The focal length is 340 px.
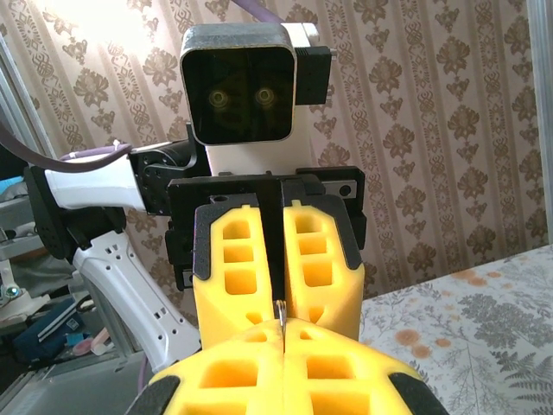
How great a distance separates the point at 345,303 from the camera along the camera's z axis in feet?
0.345

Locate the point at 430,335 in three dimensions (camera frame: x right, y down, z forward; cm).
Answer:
(25.0, 21.1, 55.3)

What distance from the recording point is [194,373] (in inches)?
2.55

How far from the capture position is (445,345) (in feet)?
1.710

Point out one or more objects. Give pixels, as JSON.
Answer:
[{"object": "keyring", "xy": [280, 311]}]

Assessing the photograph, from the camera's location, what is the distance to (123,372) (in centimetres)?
69.7

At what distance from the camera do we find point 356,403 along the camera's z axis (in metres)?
0.059

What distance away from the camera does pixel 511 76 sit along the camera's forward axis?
2.256 ft

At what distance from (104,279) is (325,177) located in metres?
0.359

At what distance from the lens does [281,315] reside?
9.8 cm

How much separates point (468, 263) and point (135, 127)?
0.793m

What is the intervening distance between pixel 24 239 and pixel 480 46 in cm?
106.3

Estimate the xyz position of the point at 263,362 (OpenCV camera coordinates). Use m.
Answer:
(-0.003, 0.032, 0.069)

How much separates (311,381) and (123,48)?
0.728 meters

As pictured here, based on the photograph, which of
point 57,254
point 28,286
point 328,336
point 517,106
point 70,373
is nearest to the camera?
point 328,336

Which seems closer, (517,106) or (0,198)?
(517,106)

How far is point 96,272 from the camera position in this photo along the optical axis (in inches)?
16.34

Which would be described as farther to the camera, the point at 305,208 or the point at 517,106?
the point at 517,106
